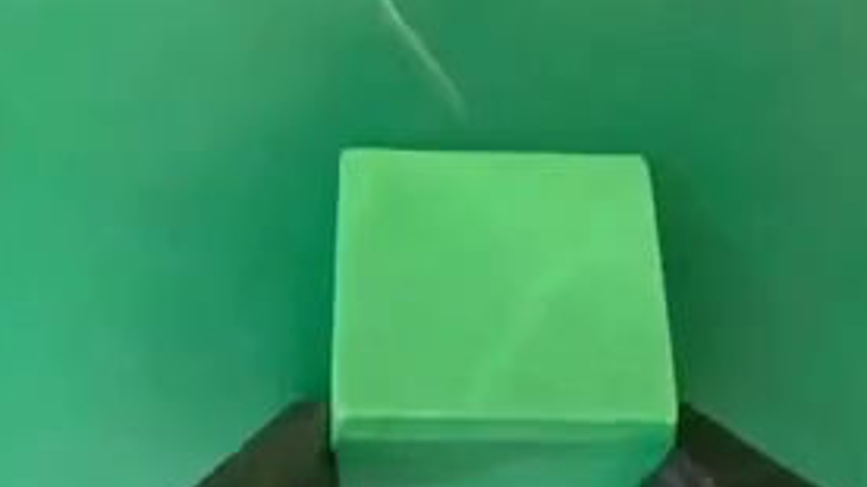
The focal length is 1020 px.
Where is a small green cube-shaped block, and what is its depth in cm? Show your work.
Location: (504, 369)
Edge pixels: (334, 334), (667, 334)
Size in the image = 667 - 334 = 333 px
True size: about 3.0 cm
Distance from the camera = focal length * true size / size in the image = 1020 * 3.0 / 333 = 9.2 cm
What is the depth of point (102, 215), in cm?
11.0
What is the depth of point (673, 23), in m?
0.10
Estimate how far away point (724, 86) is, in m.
0.11
